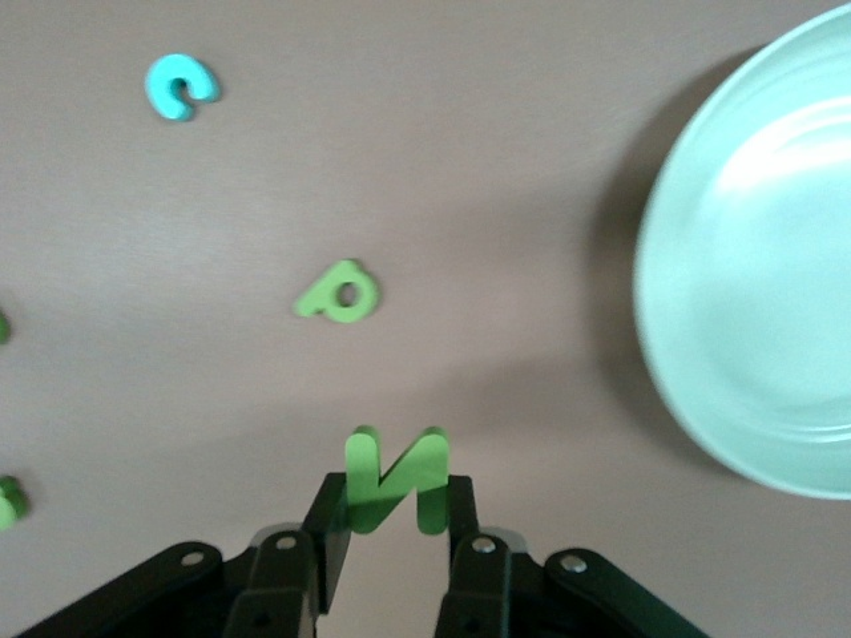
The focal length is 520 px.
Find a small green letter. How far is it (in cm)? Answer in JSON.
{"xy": [420, 471], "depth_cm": 14.9}
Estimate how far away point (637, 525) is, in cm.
24.9
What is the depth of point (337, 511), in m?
0.139
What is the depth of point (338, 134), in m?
0.213
